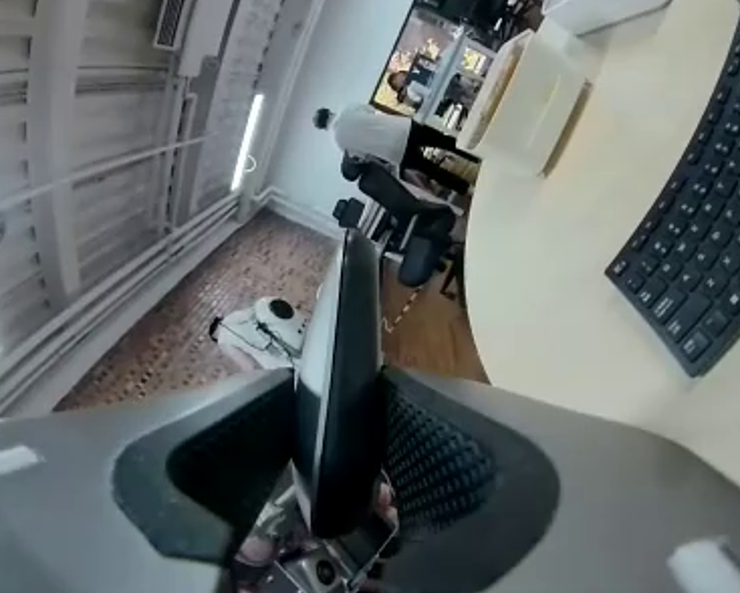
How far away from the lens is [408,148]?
8.181 feet

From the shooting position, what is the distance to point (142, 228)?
266.6cm

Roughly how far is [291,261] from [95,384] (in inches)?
111.99

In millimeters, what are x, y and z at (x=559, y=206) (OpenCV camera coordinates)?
(269, -113, 382)

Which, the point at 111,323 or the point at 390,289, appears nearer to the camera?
the point at 111,323

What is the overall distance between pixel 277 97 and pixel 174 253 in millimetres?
2450

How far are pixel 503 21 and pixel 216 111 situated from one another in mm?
3623

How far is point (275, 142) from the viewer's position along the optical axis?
4003 millimetres

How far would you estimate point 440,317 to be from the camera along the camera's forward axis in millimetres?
2473

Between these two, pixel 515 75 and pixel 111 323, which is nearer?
pixel 515 75

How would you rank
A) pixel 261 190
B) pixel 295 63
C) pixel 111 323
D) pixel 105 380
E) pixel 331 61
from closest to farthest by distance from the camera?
pixel 105 380, pixel 111 323, pixel 295 63, pixel 331 61, pixel 261 190

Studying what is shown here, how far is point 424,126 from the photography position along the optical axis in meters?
2.343

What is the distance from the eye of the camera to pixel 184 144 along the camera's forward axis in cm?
213.8

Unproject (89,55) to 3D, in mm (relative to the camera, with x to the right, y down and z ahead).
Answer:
(-1798, -1427, 1054)

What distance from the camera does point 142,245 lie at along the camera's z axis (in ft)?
9.147

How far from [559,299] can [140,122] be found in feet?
9.949

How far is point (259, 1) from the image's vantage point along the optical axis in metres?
2.322

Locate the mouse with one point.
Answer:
(345, 360)
